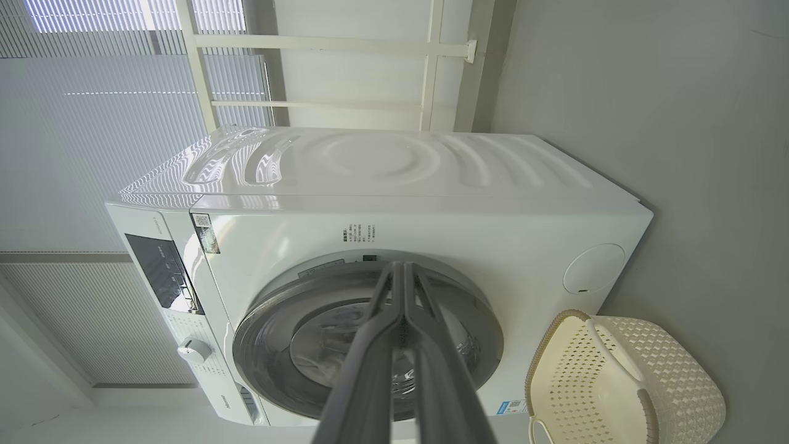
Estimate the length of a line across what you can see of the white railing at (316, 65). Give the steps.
Actual size ≈ 78.0 cm
Endpoints: (189, 65), (436, 65)
Size in the image = 436 - 189 = 247 px
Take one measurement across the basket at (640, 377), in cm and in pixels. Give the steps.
Actual size ≈ 26.9 cm
Endpoints: (527, 377), (709, 377)
Size in the image = 709 - 527 = 182 px
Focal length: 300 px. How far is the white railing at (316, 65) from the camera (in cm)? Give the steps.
Depth = focal length * actual size / size in the image = 300 * 78.0 / 247 = 94.7 cm
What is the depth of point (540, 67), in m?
0.775
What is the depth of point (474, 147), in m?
0.626
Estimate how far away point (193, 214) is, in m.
0.381
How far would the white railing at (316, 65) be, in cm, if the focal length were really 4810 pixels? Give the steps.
Depth = focal length * actual size / size in the image = 4810 * 78.0 / 247 = 1518.9 cm
